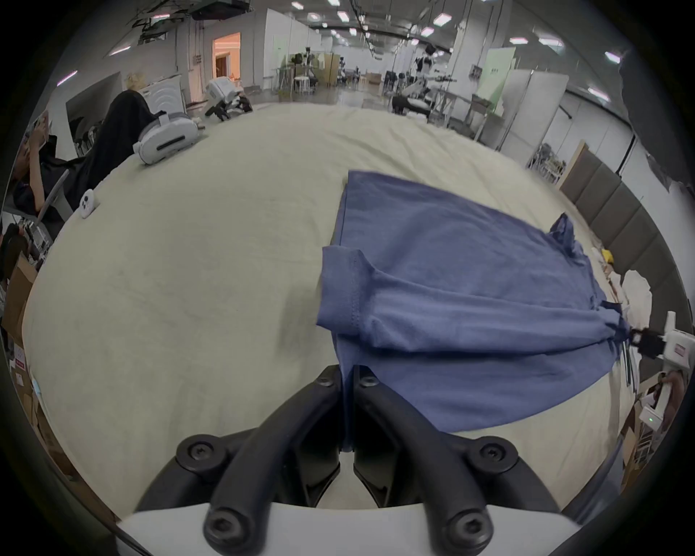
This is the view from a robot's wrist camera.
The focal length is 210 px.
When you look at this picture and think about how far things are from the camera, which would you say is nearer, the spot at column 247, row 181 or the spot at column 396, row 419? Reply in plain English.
Going with the spot at column 396, row 419.
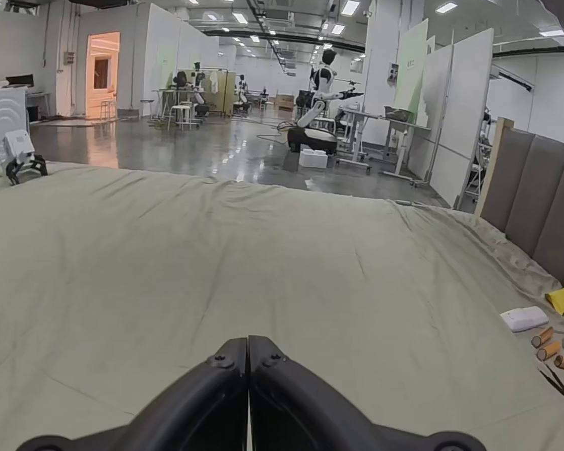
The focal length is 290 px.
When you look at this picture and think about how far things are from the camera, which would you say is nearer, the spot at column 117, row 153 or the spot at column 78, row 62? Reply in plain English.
Going with the spot at column 117, row 153.
